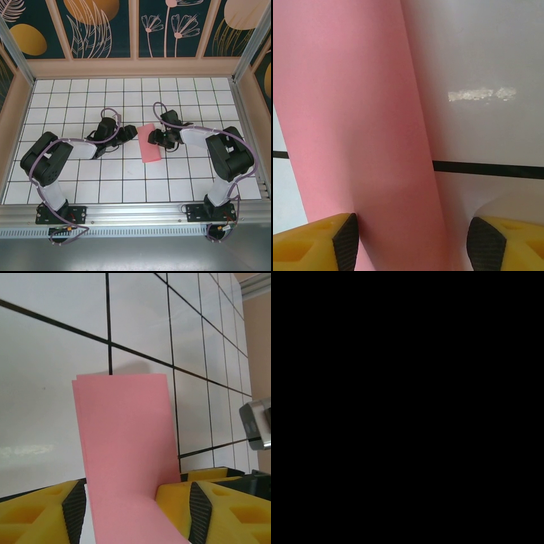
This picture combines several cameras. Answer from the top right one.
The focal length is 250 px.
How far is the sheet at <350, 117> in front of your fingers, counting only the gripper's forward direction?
approx. 0.8 centimeters
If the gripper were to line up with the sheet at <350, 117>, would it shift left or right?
left
